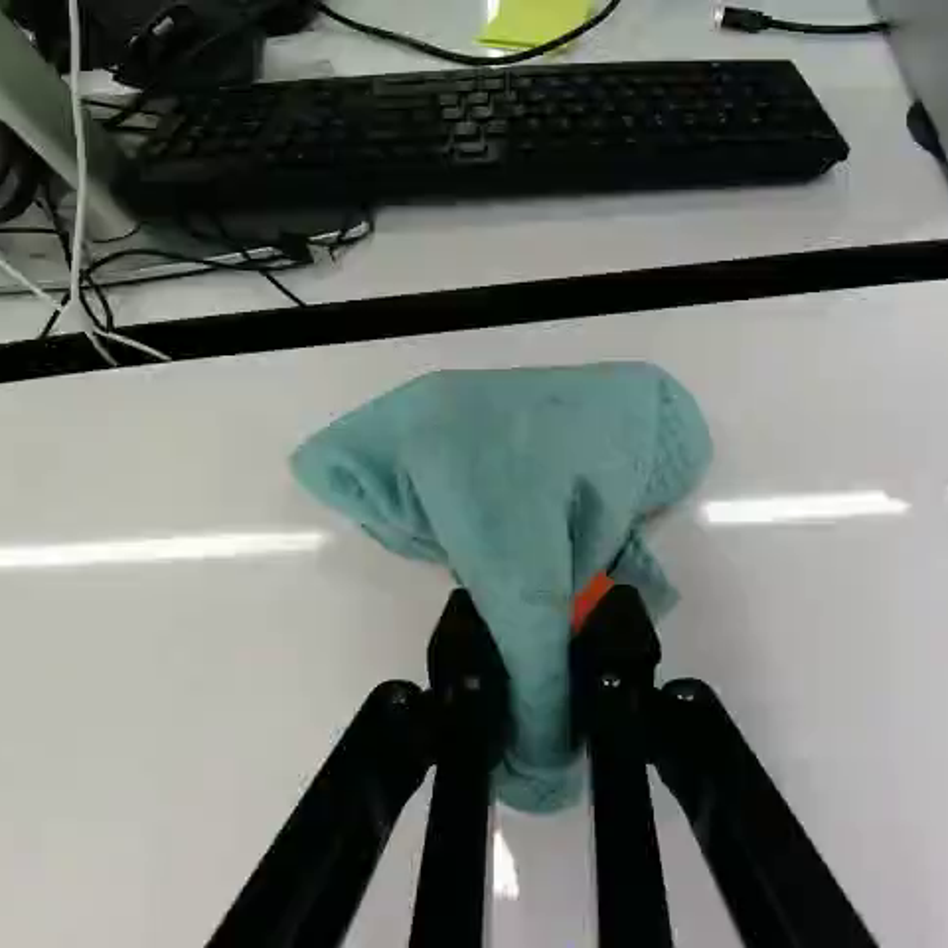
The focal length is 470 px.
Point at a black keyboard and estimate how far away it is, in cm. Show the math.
Position in the image: (623, 127)
Opposite edges: (137, 153), (827, 115)
Span in pixels = √((827 − 137)² + (153 − 115)²) = 691 px
True span ≈ 43.1 cm
Depth = focal length × true span ÷ span in pixels = 470 × 43.1 ÷ 691 = 29.3 cm
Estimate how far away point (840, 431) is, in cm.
23.4
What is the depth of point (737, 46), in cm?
35.7
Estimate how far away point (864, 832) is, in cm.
17.0
